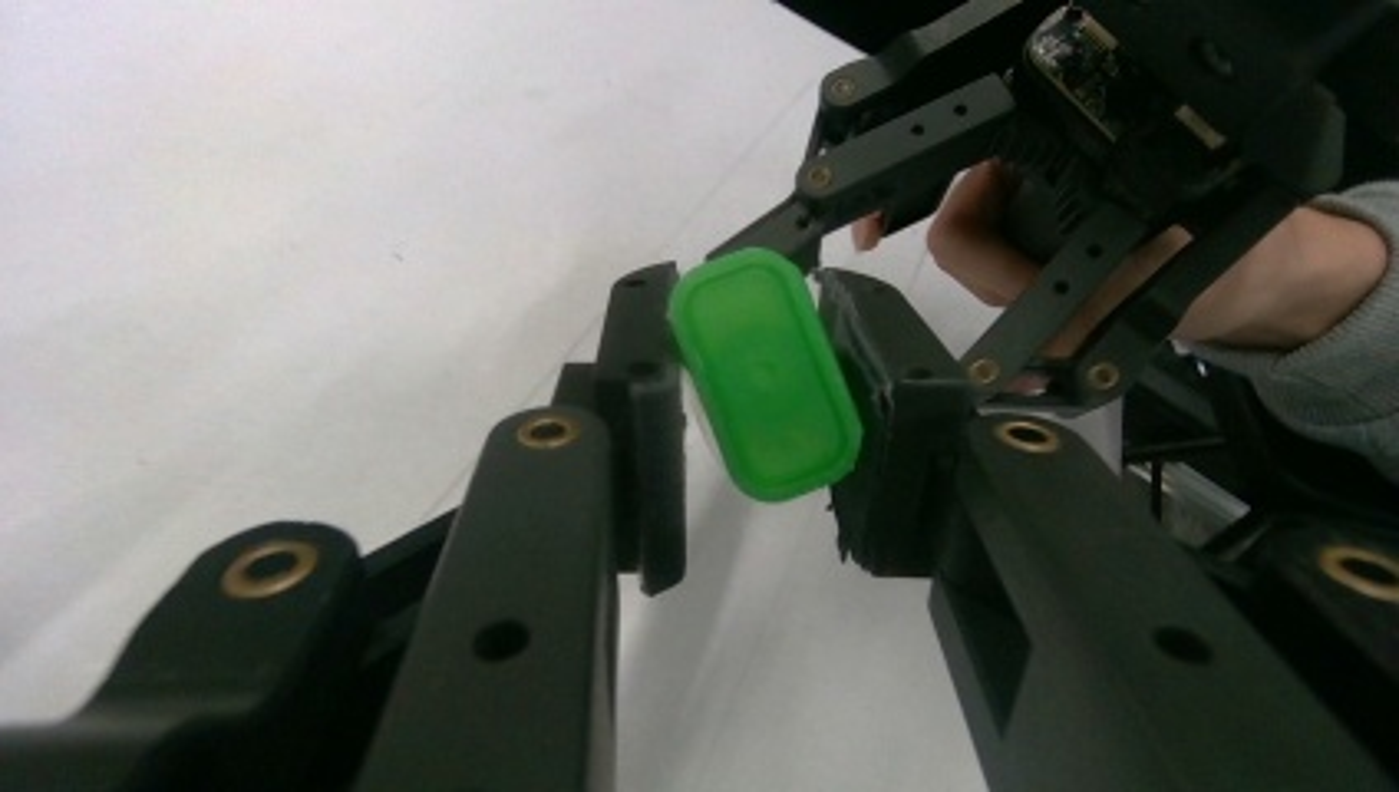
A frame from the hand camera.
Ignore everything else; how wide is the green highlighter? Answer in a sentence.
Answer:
The real width of the green highlighter is roughly 0.018m.
